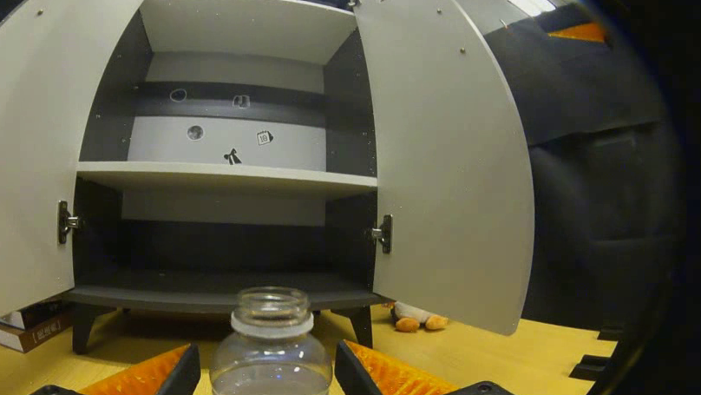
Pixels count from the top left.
1. Now determine: pixel <421, 156> or pixel <350, 88>, which is farther from the camera?
Pixel <350, 88>.
2. Please report the distance between the lens and pixel <381, 138>.
~45.6 centimeters.
3. Let me know the depth of pixel <121, 219>.
~44.0 centimeters.
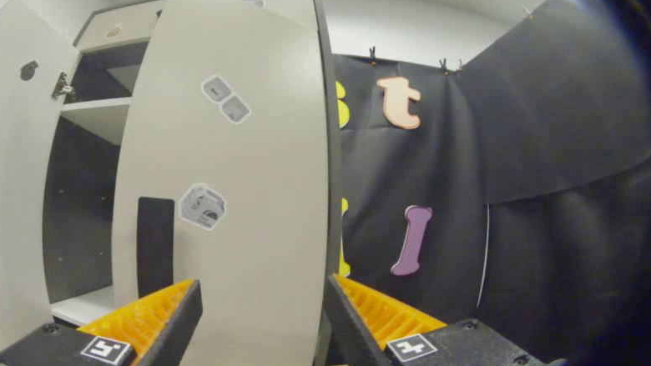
4. Now determine: pixel <58, 49> or pixel <61, 288>, which is farther from the camera?
Pixel <61, 288>.
5. Please report the distance between the lens and pixel <94, 278>.
~43.4 centimeters.
6. Let me know the depth of pixel <107, 346>.
~5.1 centimeters.
